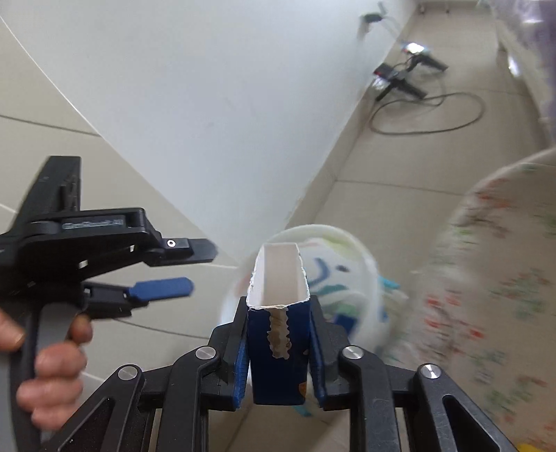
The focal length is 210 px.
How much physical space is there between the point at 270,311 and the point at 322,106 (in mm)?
810

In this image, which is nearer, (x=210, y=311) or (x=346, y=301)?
(x=346, y=301)

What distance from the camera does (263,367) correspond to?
0.085 metres

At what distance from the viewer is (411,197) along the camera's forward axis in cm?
57.6

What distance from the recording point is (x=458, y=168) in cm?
52.2

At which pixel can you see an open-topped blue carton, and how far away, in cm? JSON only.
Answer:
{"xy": [278, 348], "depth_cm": 8.4}

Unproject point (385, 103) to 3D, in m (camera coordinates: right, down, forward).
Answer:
(0.553, -0.667, 0.902)

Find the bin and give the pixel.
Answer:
(348, 240)

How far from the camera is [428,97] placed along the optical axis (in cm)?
77.4

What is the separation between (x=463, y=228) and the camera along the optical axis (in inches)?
6.25

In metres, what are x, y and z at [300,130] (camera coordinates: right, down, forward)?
(0.070, -0.326, 0.653)

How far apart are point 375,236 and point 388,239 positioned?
0.040m

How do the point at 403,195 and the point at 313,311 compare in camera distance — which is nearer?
the point at 313,311

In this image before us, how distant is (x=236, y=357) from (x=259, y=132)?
22.68 inches

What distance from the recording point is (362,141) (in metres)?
0.834

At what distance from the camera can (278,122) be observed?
589 mm

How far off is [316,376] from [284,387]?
1.23 inches

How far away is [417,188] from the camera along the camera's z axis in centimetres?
58.2

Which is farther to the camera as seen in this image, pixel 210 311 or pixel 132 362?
pixel 210 311
